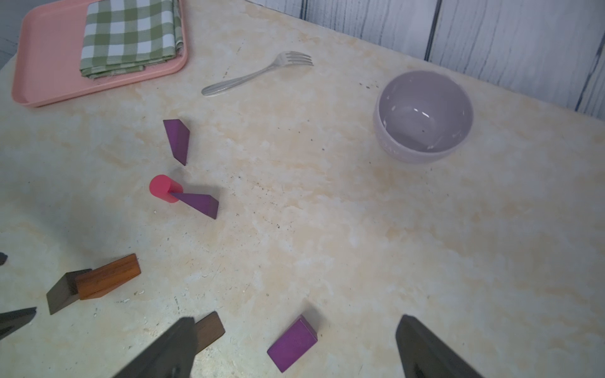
Determine whether the spot at <306, 256> is positioned farther from the camera than the spot at <267, 132>.
=> No.
Camera distance of the spot at <504, 243> in cm? Just the number.
=> 27.4
What distance is the spot at <72, 245> from the camera at in cm? Just the number.
=> 30.6
Give the depth of the upright pink cylinder at <162, 187> relative to the camera. (in cm) Just the number.
=> 28.2
What's the distance between the upright pink cylinder at <162, 187> and the spot at <267, 132> in cm? Just the number.
=> 16.6
Length of the straight line joining the spot at <493, 35> and the spot at <365, 190> in cm? Just the number.
=> 27.7
